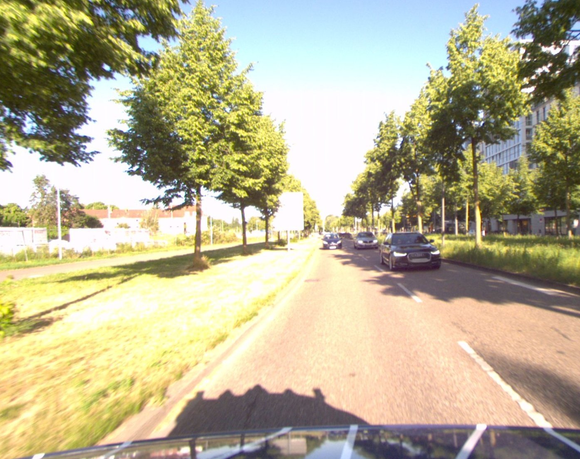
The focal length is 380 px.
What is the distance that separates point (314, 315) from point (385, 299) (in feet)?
6.67

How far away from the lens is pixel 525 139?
227 feet

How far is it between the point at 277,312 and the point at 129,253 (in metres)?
26.4

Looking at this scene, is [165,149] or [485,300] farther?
[165,149]

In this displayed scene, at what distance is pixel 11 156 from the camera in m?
8.36

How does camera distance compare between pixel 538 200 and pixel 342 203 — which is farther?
pixel 342 203

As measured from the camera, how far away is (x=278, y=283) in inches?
452

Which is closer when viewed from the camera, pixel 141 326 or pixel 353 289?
pixel 141 326

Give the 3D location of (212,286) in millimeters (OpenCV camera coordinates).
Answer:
(-2201, 1763, 12128)

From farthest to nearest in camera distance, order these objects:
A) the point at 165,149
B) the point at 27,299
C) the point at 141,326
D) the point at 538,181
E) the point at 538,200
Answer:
the point at 538,200
the point at 538,181
the point at 165,149
the point at 27,299
the point at 141,326

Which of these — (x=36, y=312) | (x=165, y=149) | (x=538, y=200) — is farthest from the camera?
(x=538, y=200)

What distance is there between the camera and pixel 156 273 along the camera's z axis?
17.3m

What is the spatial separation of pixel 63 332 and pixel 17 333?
2.79ft

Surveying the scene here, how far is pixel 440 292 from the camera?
9.16 metres

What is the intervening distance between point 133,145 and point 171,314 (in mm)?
9450

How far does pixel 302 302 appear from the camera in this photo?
9.43 m

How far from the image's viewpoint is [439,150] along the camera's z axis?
15.6 metres

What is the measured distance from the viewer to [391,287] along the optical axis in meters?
10.6

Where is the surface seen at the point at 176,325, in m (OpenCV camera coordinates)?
(-1.98, 1.77, 7.37)

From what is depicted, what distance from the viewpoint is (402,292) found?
966 cm

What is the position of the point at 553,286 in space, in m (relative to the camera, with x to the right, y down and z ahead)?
(6.26, 1.35, 7.94)

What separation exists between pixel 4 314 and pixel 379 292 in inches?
291

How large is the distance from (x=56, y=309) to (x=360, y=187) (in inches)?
1542
